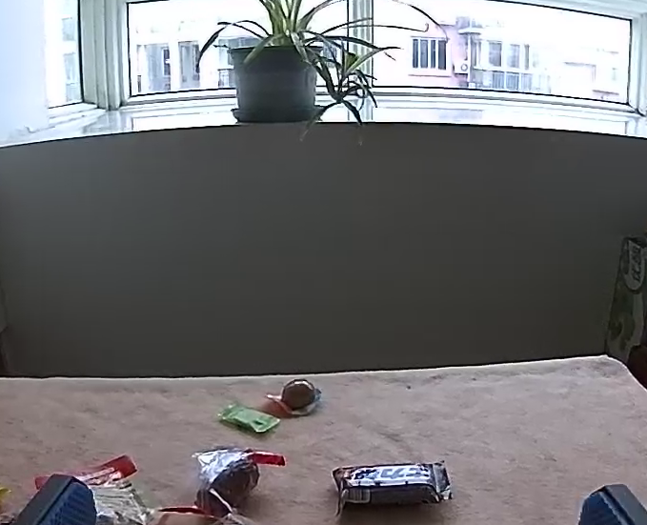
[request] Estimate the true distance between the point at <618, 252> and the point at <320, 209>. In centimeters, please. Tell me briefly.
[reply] Straight-line distance, the point at <618, 252> to the point at <320, 209>: 52.8cm.
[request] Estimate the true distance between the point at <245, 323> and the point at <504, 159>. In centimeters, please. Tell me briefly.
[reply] Straight-line distance, the point at <245, 323> to the point at <504, 159>: 49.2cm.
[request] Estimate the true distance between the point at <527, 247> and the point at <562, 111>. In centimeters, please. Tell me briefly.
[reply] Straight-line distance, the point at <527, 247> to the point at <562, 111>: 62.8cm.
